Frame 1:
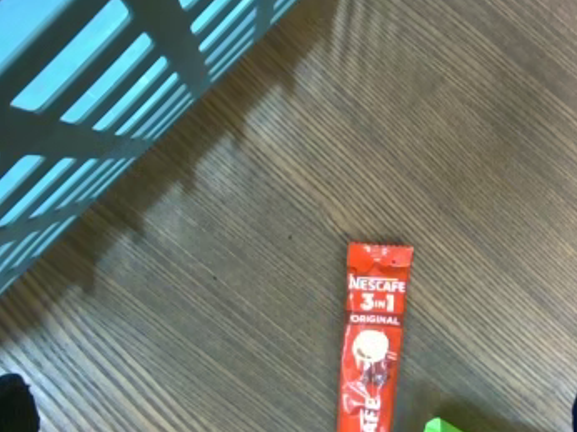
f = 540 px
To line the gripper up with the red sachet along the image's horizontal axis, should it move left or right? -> Right.
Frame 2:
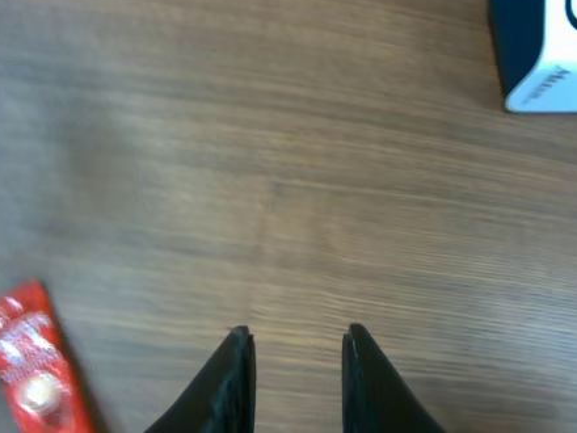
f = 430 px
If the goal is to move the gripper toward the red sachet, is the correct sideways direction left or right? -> Left.
